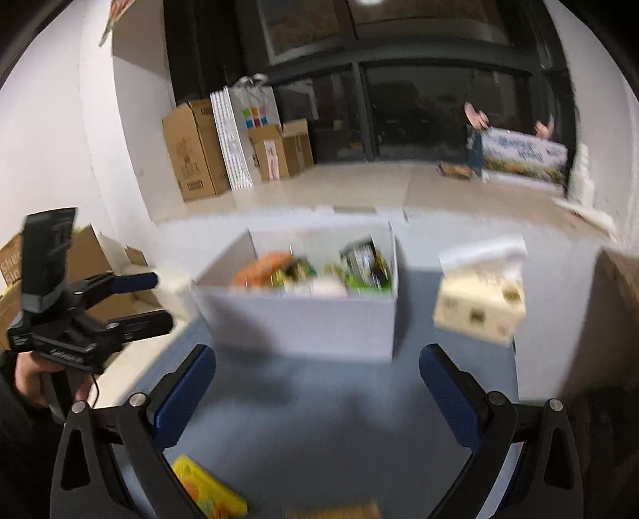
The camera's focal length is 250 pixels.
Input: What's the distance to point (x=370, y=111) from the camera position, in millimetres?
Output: Maybe 770 mm.
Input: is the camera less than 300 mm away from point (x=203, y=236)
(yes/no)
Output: No
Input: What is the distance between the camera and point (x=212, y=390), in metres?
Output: It's roughly 0.309 m from the lens.
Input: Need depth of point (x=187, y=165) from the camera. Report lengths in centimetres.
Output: About 80.1 cm from the camera.
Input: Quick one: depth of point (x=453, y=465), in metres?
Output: Depth: 0.171 m.
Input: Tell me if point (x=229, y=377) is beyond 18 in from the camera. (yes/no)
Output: No
